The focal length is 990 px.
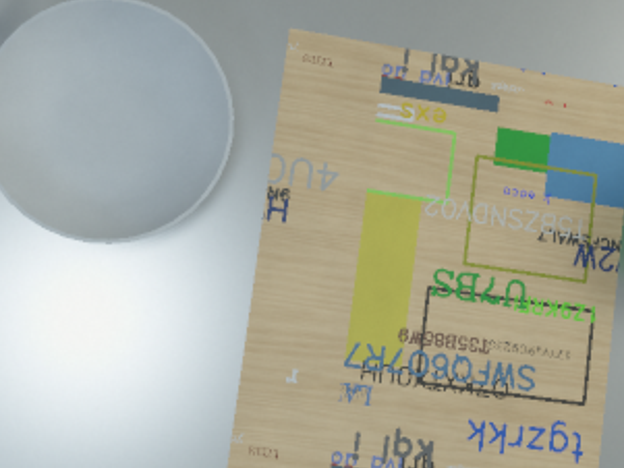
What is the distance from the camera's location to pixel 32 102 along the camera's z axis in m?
0.71

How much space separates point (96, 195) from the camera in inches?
28.23

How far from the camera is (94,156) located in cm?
72.1

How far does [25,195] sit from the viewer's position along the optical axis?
690 millimetres

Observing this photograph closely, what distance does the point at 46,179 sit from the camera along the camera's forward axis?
0.71 metres

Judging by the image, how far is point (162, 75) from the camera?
0.73 metres

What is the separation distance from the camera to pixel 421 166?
0.76m
